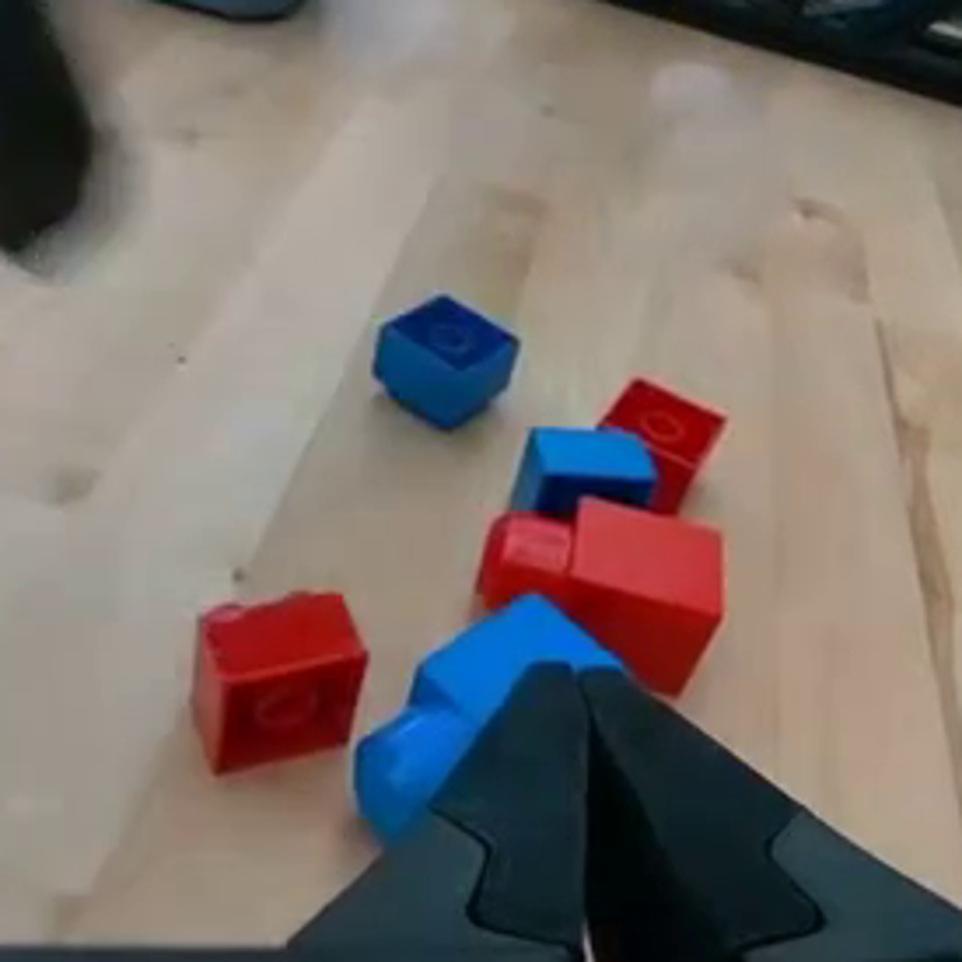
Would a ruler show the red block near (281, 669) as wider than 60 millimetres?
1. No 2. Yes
1.
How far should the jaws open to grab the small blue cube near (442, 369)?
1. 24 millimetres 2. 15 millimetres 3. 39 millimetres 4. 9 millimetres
3.
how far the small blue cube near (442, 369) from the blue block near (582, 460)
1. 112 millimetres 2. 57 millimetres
2.
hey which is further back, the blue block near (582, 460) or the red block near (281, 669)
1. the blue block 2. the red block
1.
